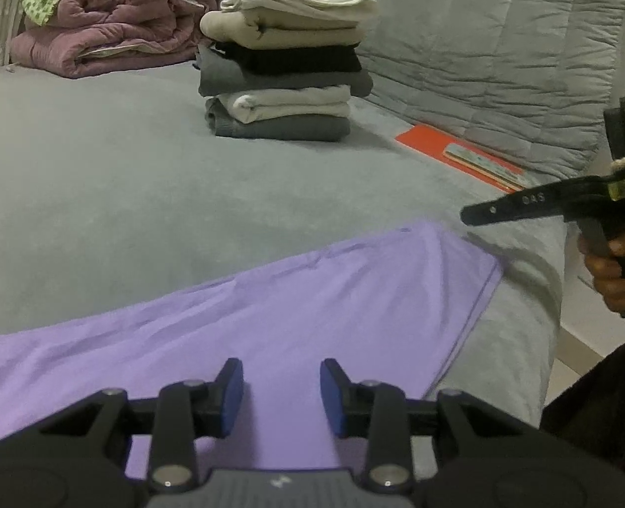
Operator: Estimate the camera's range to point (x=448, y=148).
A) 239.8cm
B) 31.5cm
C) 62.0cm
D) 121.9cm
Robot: C) 62.0cm
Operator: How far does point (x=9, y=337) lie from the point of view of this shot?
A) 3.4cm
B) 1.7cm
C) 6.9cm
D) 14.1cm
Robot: D) 14.1cm
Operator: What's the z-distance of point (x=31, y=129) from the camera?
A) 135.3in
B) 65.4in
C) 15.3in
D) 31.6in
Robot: C) 15.3in
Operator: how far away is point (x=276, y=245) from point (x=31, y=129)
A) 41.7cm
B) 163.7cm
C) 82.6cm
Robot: A) 41.7cm
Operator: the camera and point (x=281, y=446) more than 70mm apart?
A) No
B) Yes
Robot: B) Yes
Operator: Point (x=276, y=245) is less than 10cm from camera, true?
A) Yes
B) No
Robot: B) No
